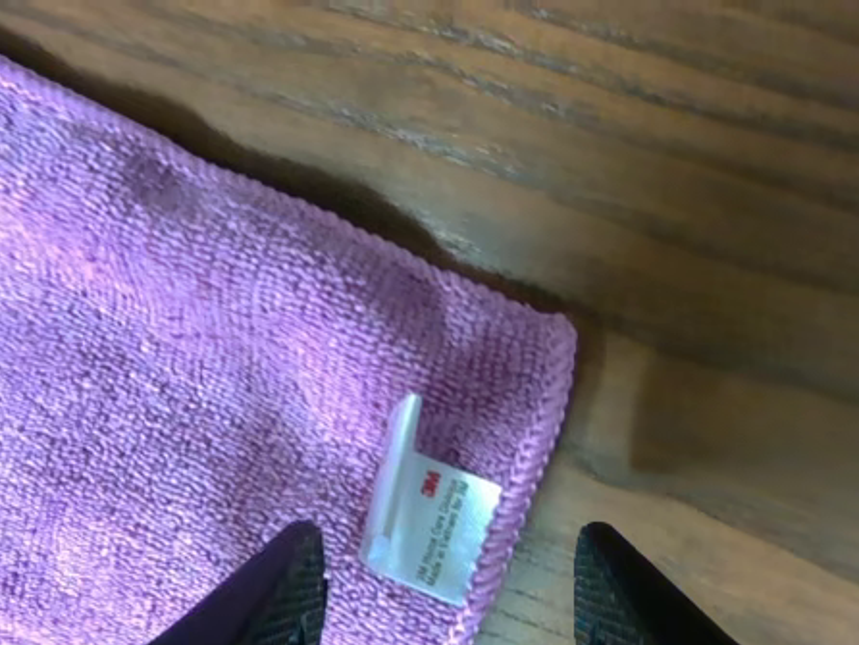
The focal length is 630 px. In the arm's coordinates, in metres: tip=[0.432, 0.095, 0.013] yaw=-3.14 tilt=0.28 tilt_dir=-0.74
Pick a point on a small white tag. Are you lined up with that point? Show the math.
Small white tag: at (436, 501)
Going straight down, the gripper lands at: (466, 512)
Gap right in the image ≈ -0.005 m
Gap up in the image ≈ 0.001 m
Image right, in the arm's axes = (cos(yaw), sin(yaw)) = (cos(-3.14), sin(-3.14)) = (-1.000, -0.002)
Image up, in the arm's axes = (-sin(yaw), cos(yaw)) = (0.002, -1.000)
Move = gap right × image right + gap up × image up = -0.005 × (-1.000, -0.002) + 0.001 × (0.002, -1.000) = (0.005, -0.001) m
Goal = tip + move = (0.432, 0.095) + (0.005, -0.001) = (0.437, 0.094) m
Distance to move = √(0.005² + (-0.001)²) = 0.005 m
Lined up (within 0.02 m)? 0.005 < 0.02, so yes
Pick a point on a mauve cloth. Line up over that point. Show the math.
Mauve cloth: at (135, 343)
Going straight down, the gripper lands at: (466, 512)
Gap right in the image ≈ -0.067 m
Gap up in the image ≈ 0.027 m
Image right, in the arm's axes = (cos(yaw), sin(yaw)) = (cos(-3.14), sin(-3.14)) = (-1.000, -0.002)
Image up, in the arm's axes = (-sin(yaw), cos(yaw)) = (0.002, -1.000)
Move = gap right × image right + gap up × image up = -0.067 × (-1.000, -0.002) + 0.027 × (0.002, -1.000) = (0.067, -0.027) m
Goal = tip + move = (0.432, 0.095) + (0.067, -0.027) = (0.499, 0.068) m
Distance to move = √(0.067² + (-0.027)²) = 0.072 m
Lined up before the move (within 0.02 m)? 0.072 ≥ 0.02, so no
